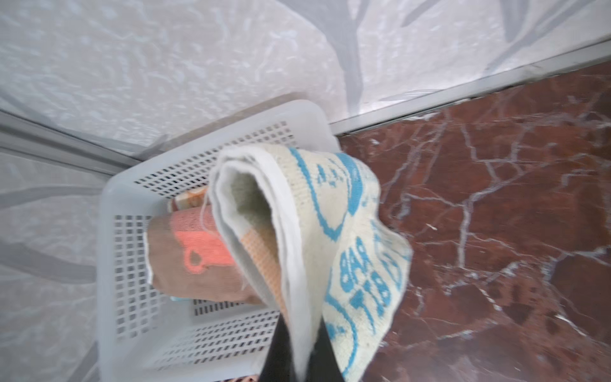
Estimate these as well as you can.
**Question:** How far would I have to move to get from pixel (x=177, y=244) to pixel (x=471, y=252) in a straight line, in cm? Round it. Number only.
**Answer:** 40

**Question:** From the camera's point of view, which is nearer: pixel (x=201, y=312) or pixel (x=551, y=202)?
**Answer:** pixel (x=551, y=202)

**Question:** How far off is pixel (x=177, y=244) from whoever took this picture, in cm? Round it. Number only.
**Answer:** 31

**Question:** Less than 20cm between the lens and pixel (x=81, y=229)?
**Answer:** No

